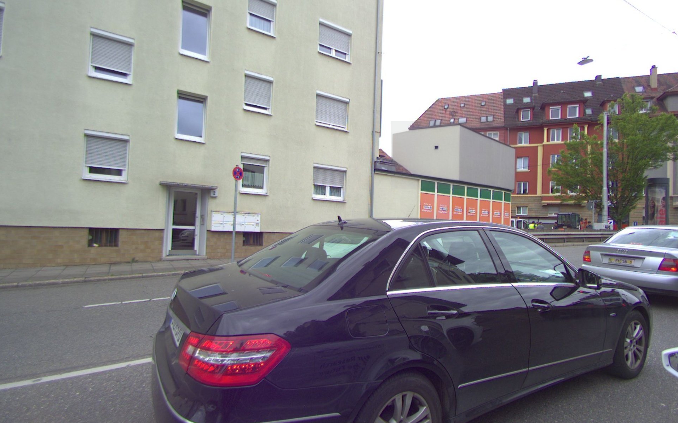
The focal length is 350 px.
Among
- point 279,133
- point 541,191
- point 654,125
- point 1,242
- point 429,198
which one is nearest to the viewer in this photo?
point 1,242

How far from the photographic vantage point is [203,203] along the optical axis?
472 inches

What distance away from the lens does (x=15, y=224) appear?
9.33 metres

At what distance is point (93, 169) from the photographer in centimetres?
1046

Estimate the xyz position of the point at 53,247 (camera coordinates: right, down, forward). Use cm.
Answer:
(-796, 96, 976)

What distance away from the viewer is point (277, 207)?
13319 millimetres

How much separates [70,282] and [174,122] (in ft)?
24.8

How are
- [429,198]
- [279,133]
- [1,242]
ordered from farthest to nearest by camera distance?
[429,198]
[279,133]
[1,242]

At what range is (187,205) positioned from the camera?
52.6 feet

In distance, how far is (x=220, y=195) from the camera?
12184 mm

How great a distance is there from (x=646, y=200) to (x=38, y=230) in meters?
37.6

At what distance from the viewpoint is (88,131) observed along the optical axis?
33.4 feet

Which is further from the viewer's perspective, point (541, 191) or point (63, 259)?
point (541, 191)

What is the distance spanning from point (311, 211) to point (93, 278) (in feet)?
25.0

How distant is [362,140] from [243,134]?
211 inches

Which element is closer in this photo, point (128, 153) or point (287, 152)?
point (128, 153)

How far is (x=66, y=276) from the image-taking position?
8.15m

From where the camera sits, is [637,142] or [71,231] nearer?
[71,231]

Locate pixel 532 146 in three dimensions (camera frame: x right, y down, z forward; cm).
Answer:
(2615, -842, 4702)

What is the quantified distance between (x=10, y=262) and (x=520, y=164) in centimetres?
5159

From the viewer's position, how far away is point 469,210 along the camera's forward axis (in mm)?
19538

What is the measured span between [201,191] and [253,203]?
1821 millimetres

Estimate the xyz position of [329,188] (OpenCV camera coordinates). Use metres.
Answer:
(-0.40, -0.96, 14.87)
